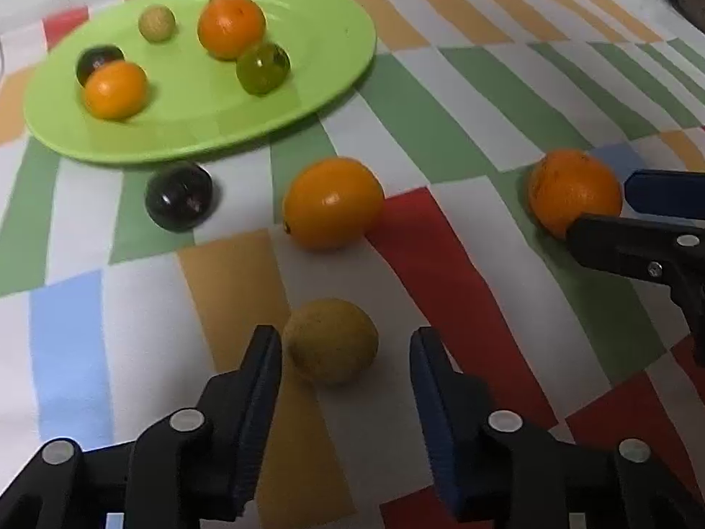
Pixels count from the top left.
**Question:** To crop this photo so the tan round fruit at (328, 336) stays in but the dark fruit at (179, 194) is cut off, which side should I trim from, left or right?
**Answer:** left

**Question:** After rotating the image a quarter turn to the right, would the orange at (567, 184) sit above or below the tan round fruit at (328, 336)?
**Answer:** below

**Question:** Suppose the dark fruit at (179, 194) and the orange at (567, 184) switched positions. On which side of the dark fruit at (179, 194) would the orange at (567, 184) then be, right or left?
**Answer:** left

**Question:** Which vertical edge of the picture, right or left, is nearest to the lime green plate at (199, 109)?
**Answer:** left

